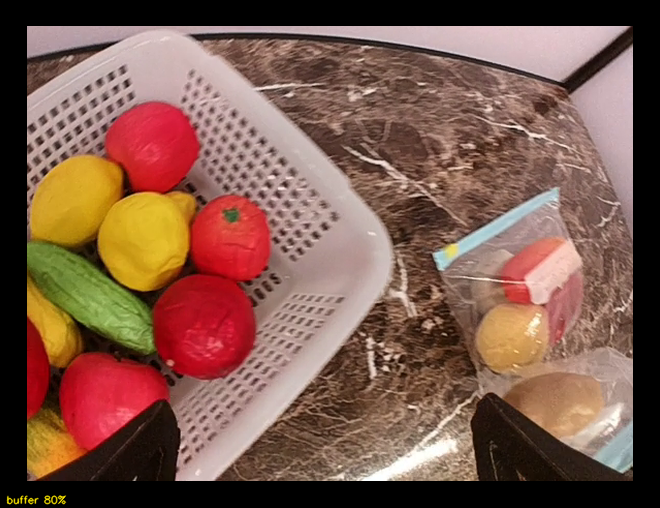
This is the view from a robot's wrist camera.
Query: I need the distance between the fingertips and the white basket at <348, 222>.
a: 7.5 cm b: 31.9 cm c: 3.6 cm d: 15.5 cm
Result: d
